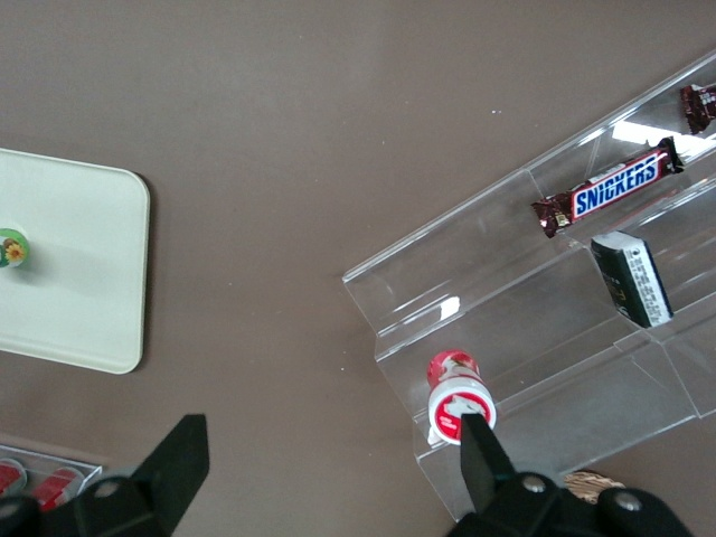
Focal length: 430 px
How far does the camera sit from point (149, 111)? 19.7 in
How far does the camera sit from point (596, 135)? 18.0 in
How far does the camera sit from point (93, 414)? 23.4 in
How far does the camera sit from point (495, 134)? 18.4 in
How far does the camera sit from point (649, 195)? 17.2 in
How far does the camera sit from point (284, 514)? 23.5 in
